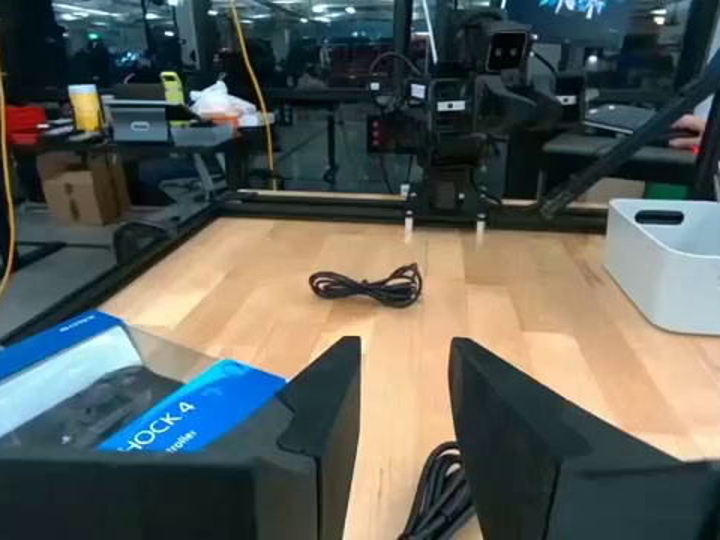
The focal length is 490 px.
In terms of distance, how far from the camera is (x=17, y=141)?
2046 mm

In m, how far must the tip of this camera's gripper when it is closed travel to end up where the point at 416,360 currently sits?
0.320

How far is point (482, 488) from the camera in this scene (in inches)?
3.26

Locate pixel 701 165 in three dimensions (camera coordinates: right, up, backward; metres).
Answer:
(0.470, 0.143, -0.662)

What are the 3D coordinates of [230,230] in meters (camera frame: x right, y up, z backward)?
(-0.201, 0.061, -0.753)

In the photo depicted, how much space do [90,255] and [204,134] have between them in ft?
4.788

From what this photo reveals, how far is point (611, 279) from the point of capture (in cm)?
57.5

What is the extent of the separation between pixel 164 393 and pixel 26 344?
10.0 cm

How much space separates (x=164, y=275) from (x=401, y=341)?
31.8 cm

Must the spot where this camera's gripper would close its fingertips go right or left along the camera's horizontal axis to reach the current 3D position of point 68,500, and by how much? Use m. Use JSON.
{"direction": "left", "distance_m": 0.032}

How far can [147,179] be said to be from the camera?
3391 millimetres

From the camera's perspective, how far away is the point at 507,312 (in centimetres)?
50.3

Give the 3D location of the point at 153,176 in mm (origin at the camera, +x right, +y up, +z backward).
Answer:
(-1431, 650, -3370)

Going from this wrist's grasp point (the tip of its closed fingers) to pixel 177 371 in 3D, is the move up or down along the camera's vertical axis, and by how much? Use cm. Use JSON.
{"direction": "down", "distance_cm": 5.0}

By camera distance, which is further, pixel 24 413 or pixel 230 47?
pixel 230 47

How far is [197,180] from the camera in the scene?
3.249 meters

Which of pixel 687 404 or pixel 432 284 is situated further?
pixel 432 284

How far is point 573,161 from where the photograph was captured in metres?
1.024

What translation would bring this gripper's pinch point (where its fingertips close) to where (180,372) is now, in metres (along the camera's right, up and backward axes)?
(-0.133, -0.050, -0.222)

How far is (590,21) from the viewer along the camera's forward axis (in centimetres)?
109.2

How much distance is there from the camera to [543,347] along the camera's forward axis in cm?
44.1

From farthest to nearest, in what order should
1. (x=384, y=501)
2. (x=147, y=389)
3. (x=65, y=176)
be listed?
1. (x=65, y=176)
2. (x=147, y=389)
3. (x=384, y=501)

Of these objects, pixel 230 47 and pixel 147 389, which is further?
pixel 230 47

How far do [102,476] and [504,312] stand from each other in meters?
0.498

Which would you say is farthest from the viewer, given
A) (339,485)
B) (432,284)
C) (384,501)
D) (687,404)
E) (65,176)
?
(65,176)

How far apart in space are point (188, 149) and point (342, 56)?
75.79 inches

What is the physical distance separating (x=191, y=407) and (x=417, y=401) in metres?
0.176
